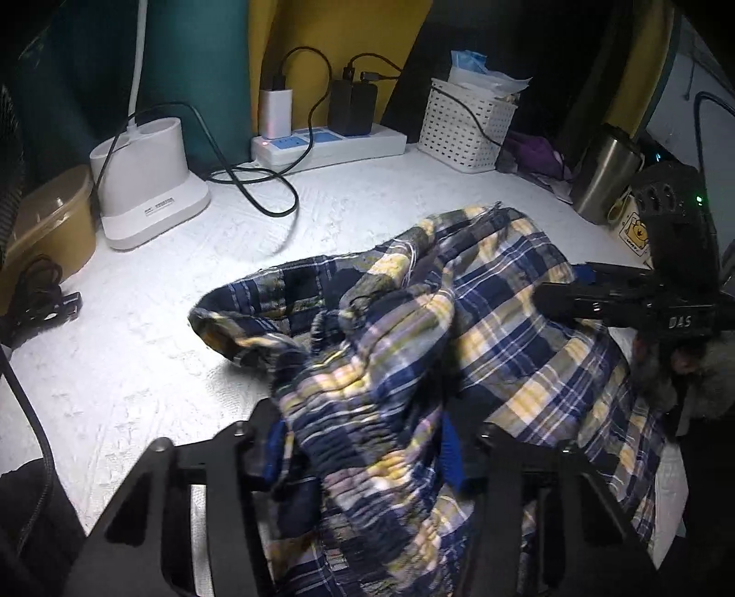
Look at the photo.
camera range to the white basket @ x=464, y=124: 29 cm
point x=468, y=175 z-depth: 33 cm
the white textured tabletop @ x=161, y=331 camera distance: 13 cm
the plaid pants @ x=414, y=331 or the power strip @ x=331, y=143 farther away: the power strip
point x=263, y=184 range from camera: 24 cm
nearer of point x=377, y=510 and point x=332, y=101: point x=377, y=510
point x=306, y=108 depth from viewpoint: 26 cm
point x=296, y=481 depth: 8 cm
